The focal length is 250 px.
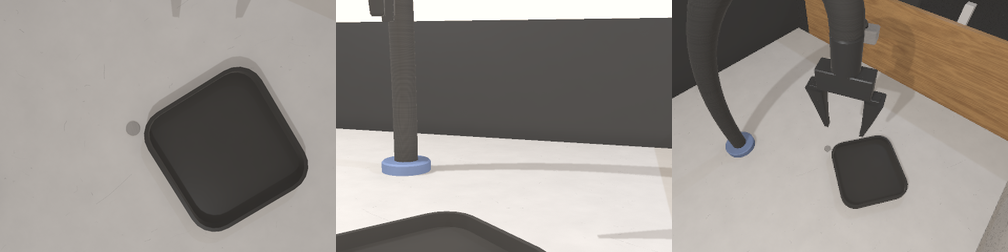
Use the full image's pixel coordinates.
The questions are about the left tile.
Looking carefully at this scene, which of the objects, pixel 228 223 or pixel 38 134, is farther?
pixel 38 134

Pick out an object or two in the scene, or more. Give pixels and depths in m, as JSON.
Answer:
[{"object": "coin", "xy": [132, 128], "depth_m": 0.400}, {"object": "tray", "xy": [226, 149], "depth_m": 0.393}]

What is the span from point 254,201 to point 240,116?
139 millimetres

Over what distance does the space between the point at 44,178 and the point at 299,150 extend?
403 mm

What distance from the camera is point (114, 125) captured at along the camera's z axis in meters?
0.404

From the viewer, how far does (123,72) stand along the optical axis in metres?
0.398

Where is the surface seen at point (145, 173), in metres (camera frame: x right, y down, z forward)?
(-0.035, 0.076, 0.406)

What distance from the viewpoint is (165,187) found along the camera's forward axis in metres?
0.406

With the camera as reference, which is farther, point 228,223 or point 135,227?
point 135,227

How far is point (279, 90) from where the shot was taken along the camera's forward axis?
0.385 m

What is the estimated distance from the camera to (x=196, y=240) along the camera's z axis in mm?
408

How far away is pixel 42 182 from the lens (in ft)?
1.369

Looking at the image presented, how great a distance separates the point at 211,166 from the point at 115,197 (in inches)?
6.42

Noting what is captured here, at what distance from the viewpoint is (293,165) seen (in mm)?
388

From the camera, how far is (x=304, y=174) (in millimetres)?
370

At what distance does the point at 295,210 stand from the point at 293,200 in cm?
1.7

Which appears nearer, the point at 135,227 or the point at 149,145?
the point at 149,145

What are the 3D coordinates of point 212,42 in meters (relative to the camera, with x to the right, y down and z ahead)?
(0.070, -0.130, 0.386)
